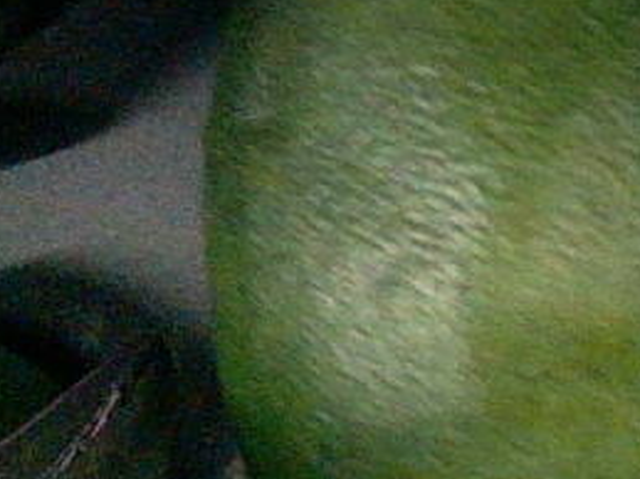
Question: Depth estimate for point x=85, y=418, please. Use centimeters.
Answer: 9.0

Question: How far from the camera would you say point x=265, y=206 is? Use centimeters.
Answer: 8.5

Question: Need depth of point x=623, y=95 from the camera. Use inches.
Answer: 3.0

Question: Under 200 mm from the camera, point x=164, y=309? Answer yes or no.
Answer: Yes

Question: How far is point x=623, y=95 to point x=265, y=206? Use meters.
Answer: 0.031

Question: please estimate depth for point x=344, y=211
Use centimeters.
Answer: 8.0

